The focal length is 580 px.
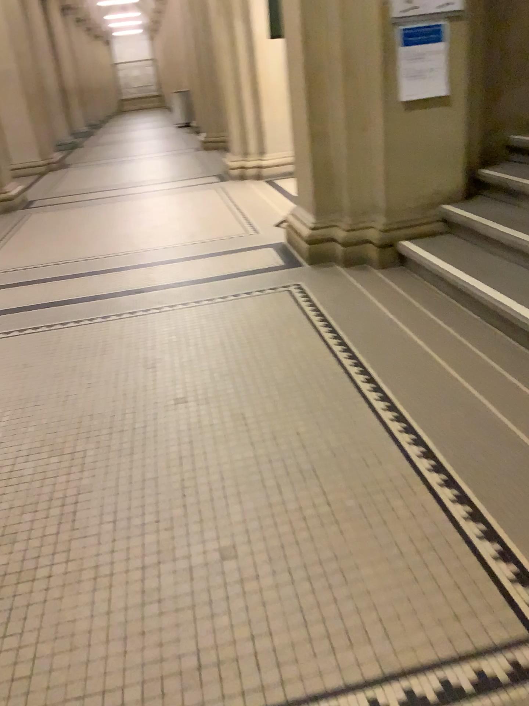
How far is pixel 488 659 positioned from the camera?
1.27m

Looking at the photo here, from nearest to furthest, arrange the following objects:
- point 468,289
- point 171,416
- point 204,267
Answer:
point 171,416
point 468,289
point 204,267

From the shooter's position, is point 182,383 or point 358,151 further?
point 358,151

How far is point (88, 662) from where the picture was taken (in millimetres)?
1372

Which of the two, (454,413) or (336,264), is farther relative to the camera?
(336,264)

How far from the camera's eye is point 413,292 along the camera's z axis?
3354 millimetres

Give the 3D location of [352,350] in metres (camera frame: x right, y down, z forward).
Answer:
(0.42, 0.02, 2.75)

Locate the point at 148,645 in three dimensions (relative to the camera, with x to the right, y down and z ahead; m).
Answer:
(-0.27, 0.72, 1.40)

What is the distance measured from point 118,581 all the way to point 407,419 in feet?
3.78

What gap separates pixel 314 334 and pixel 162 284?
1468 millimetres

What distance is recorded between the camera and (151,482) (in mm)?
1984

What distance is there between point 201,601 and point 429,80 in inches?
121

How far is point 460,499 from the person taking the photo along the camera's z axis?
1.74 m

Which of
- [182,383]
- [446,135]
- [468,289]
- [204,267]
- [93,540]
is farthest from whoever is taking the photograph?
[204,267]

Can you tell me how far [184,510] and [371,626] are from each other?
2.27 ft

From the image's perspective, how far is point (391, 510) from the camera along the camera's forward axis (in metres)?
1.74

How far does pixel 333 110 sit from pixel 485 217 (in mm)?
1163

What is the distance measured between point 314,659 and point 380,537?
1.40ft

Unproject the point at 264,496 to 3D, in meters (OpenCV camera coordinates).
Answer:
(0.00, 0.48, 1.86)

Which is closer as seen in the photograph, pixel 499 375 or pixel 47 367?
pixel 499 375

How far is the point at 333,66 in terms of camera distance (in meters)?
3.58

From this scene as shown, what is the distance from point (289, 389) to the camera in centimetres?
248

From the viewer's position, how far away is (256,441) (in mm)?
2150
